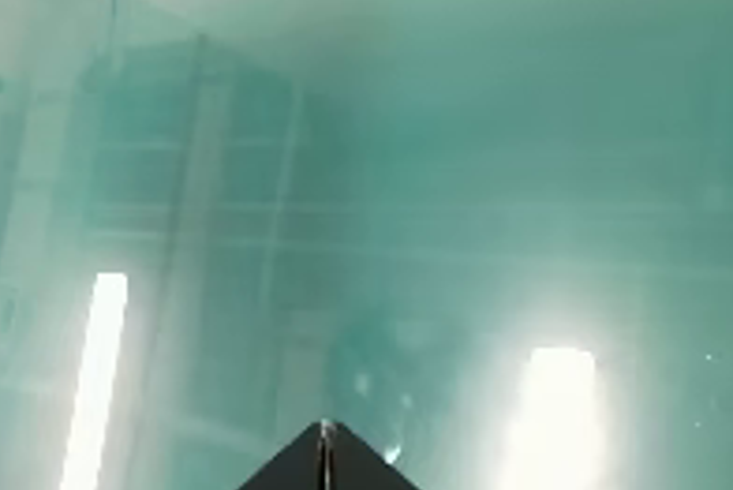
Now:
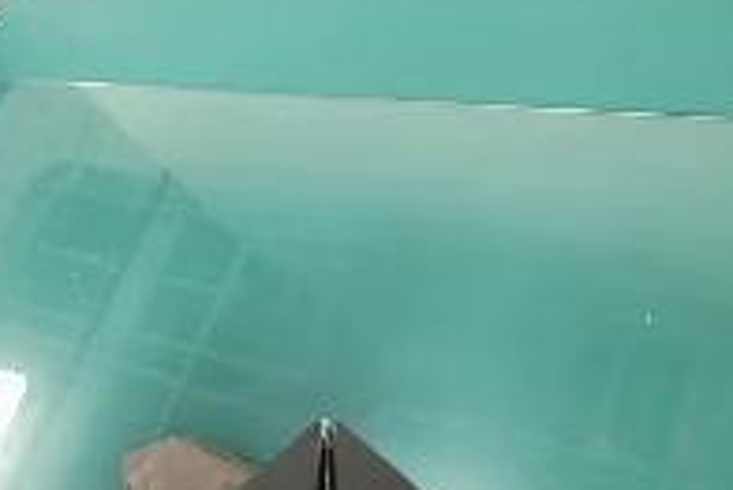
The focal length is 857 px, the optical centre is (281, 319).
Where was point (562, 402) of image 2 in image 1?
[564, 104]
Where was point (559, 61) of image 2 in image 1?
out of view
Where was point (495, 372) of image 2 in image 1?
[475, 93]
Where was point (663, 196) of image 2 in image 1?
out of view
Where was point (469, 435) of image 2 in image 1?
[458, 181]
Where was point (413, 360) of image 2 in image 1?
[377, 111]
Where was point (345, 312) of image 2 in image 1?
[291, 79]
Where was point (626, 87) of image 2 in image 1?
out of view
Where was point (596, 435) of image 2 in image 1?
[613, 133]
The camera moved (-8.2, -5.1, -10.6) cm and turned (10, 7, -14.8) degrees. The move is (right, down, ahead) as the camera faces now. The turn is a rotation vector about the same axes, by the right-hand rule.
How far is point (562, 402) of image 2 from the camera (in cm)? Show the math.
Same point in image 1: (564, 104)
Lens distortion: small
Corrected for the turn = (564, 104) rotated by (-10, -7, 14.8) degrees = (472, 322)
Parallax in x = 472 − 562 = -90 px
Pixels from centre = 472 − 281 = 191 px
Depth = (focal length × move right − pixels from centre × move ahead) / parallax = (857 × (-8.2) − 191 × (-10.6)) / (-90) = (-7027.4 − (-2024.6)) / (-90) = -5002.8 / (-90) = 55.6 cm
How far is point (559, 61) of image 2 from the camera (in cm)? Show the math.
Same point in image 1: out of view, so can't triangulate
Depth by eye ≈ 65.0 cm
